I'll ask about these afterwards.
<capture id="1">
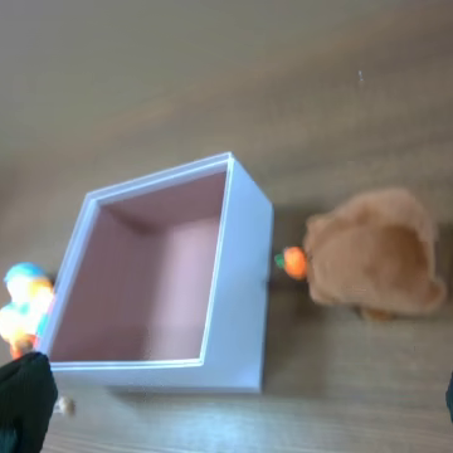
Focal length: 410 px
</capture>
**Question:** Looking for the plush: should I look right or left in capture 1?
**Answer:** Right

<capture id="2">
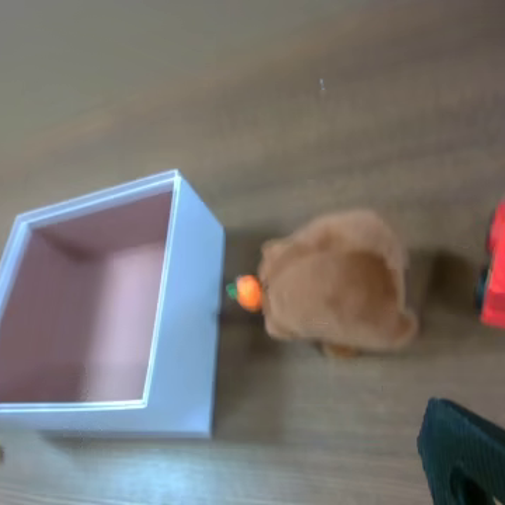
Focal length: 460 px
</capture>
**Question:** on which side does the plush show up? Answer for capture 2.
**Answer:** Right

